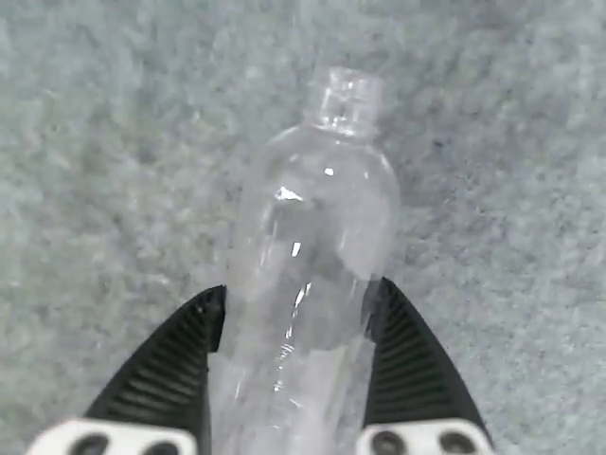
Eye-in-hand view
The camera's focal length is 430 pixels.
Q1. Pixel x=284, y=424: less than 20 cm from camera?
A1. yes

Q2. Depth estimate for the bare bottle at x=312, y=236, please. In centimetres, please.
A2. Maybe 13.2 cm.

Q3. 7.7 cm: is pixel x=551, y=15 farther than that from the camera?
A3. yes

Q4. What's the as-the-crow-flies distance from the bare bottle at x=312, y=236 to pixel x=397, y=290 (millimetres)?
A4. roughly 30 mm

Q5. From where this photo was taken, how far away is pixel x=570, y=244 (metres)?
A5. Close to 0.155 m.

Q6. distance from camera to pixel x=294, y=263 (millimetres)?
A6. 134 mm from the camera.

